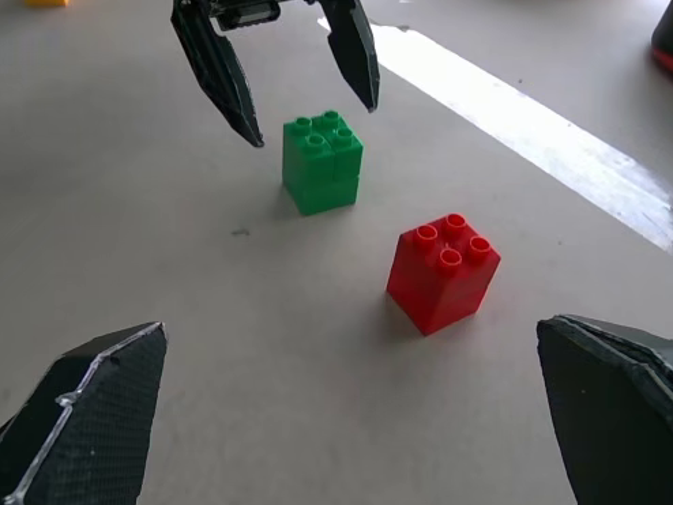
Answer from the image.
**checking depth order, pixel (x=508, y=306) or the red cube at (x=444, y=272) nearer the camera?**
the red cube at (x=444, y=272)

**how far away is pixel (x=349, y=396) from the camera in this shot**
~20.1 cm

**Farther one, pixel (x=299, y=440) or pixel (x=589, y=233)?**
pixel (x=589, y=233)

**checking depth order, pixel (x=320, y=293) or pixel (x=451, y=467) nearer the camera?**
pixel (x=451, y=467)

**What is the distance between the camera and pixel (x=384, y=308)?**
~23.1 cm

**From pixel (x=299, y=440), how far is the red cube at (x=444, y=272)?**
~8.1 cm

